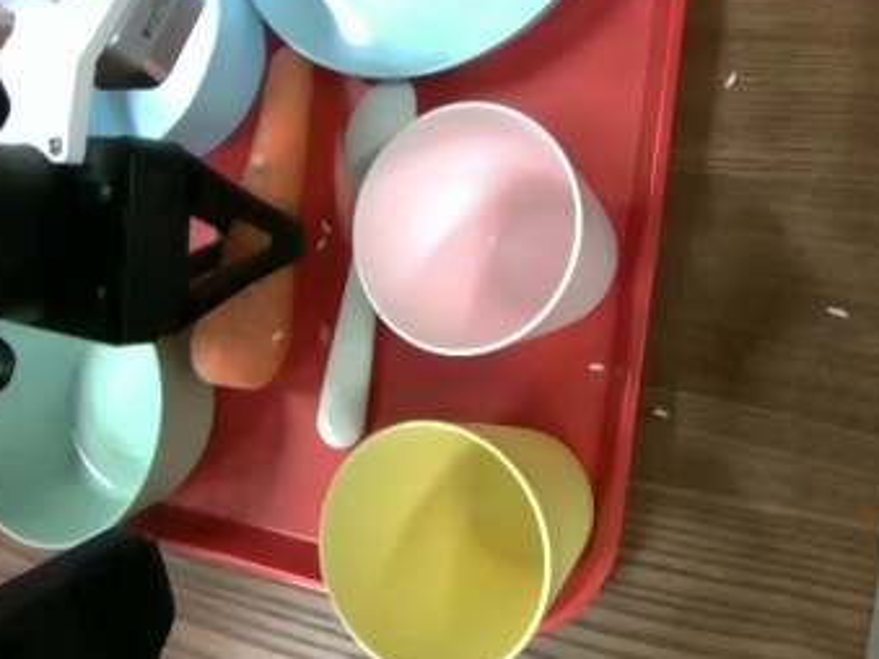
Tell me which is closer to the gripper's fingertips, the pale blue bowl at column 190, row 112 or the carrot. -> The carrot.
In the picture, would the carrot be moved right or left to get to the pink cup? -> Right.
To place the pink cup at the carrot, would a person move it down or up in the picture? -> Down.
